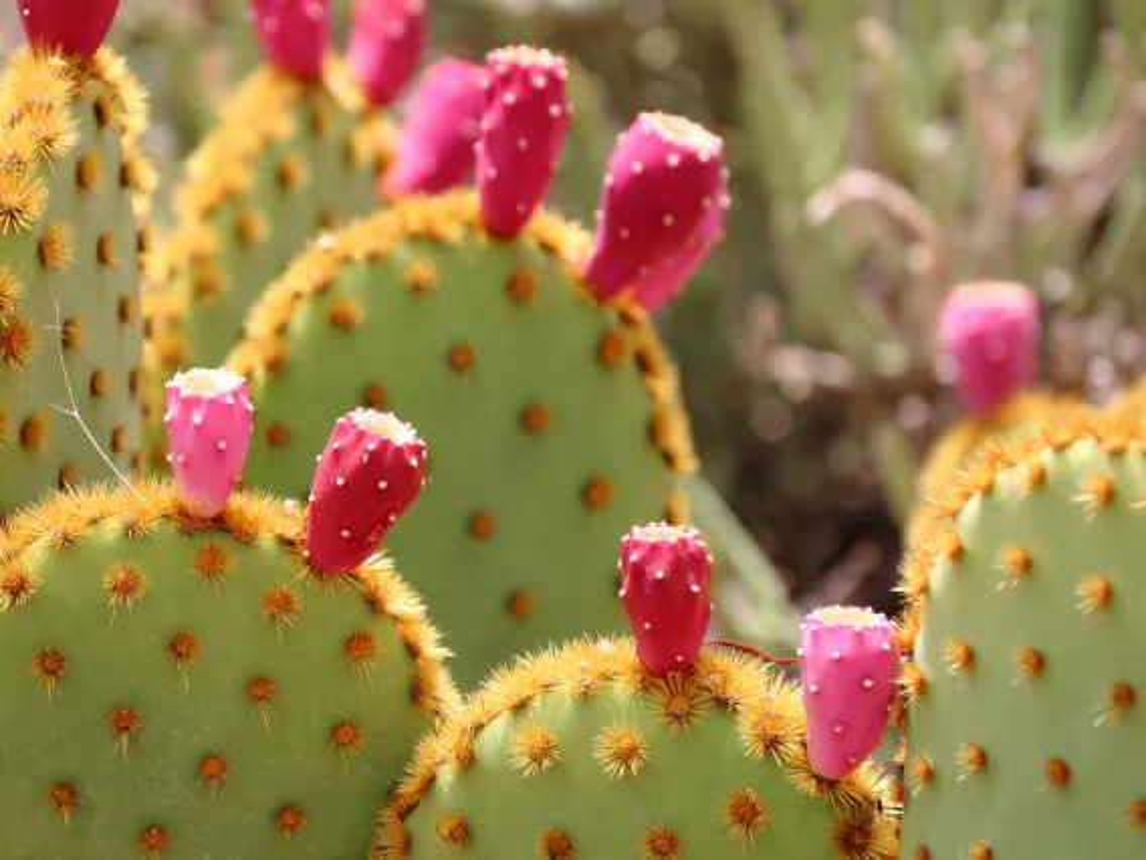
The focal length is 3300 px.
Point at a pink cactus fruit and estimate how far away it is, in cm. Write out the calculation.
Pixel: (519, 134)
Opposite edges: (503, 235), (533, 49)
Size in the image = sqrt((533 - 503)^2 + (235 - 49)^2) = 188 px
Physical size: about 4.1 cm
Depth = focal length * physical size / size in the image = 3300 * 4.1 / 188 = 72.0 cm
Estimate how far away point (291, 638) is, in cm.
64.2
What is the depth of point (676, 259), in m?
0.733
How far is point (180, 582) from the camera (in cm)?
63.5
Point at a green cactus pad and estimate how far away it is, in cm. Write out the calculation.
Pixel: (483, 414)
Opposite edges: (329, 237), (624, 628)
Size in the image = sqrt((624 - 329)^2 + (628 - 237)^2) = 490 px
Physical size: about 10.9 cm
Depth = focal length * physical size / size in the image = 3300 * 10.9 / 490 = 73.4 cm
